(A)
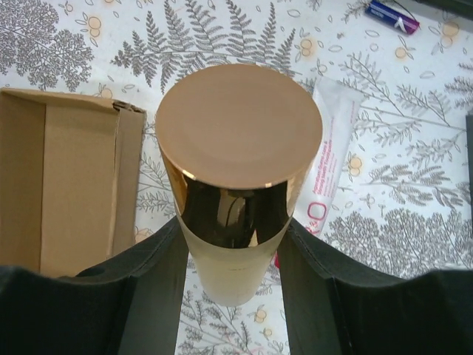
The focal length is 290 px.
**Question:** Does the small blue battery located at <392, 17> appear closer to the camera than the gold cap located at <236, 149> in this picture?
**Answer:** no

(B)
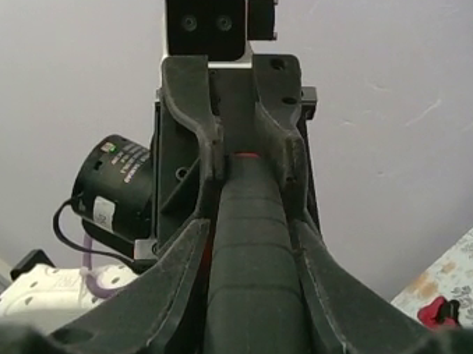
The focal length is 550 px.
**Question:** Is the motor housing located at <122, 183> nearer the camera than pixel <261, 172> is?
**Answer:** no

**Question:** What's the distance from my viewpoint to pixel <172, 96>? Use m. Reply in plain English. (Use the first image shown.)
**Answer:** Pixel <172, 96> sits about 0.070 m away.

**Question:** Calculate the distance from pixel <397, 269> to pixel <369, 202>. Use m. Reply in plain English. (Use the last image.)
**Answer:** The distance is about 0.104 m.

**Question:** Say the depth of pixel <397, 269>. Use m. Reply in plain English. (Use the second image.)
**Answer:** Somewhere near 0.747 m.

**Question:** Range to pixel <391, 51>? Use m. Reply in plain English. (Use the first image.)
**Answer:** Roughly 0.238 m from the viewpoint.

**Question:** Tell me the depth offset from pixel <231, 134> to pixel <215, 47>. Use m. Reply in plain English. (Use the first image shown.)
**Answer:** by 0.181 m

